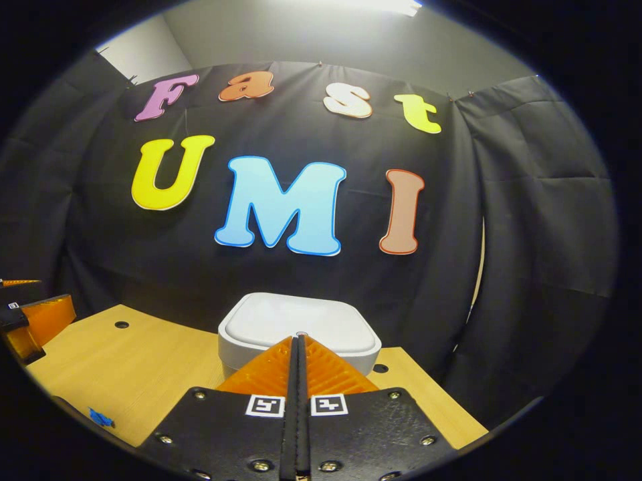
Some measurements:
closer: the surface at column 352, row 245 or the wooden table at column 149, row 375	wooden table at column 149, row 375
camera-to-surface at column 421, row 283 distance (mm)	671
lens-to-surface at column 461, row 299 distance (mm)	658
